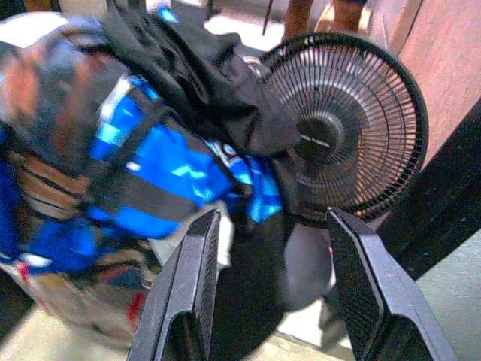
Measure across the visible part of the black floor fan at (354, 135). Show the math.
True size ≈ 31.8 cm
Edges: (326, 32), (376, 216)
Apparent size = √((376 − 326)² + (216 − 32)²) = 191 px
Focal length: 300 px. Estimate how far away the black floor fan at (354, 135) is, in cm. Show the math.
Depth = focal length × true size / apparent size = 300 × 31.8 / 191 = 49.9 cm
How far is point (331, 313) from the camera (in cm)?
68.8
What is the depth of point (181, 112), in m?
0.301
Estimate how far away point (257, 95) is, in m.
0.334
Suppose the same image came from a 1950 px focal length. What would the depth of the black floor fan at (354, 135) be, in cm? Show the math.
Depth = focal length × true size / apparent size = 1950 × 31.8 / 191 = 324.7 cm
